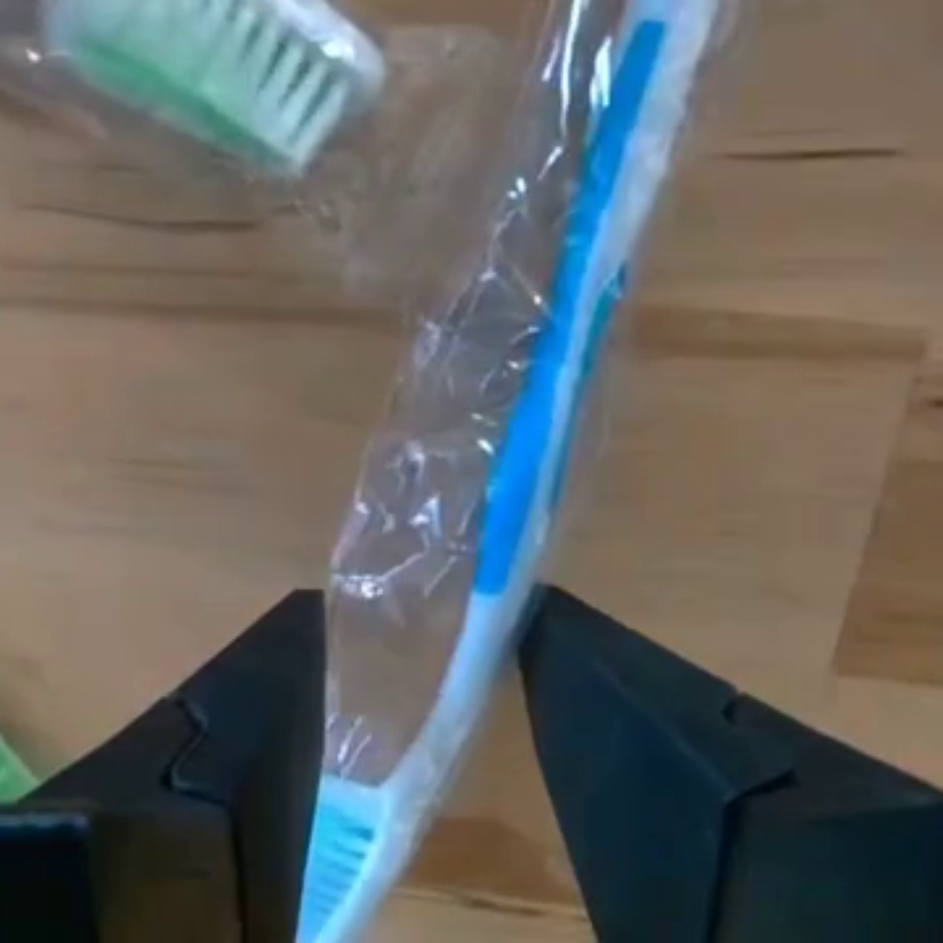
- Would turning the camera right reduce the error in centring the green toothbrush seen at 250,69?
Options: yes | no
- no
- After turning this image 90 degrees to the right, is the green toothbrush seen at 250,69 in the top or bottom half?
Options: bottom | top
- top
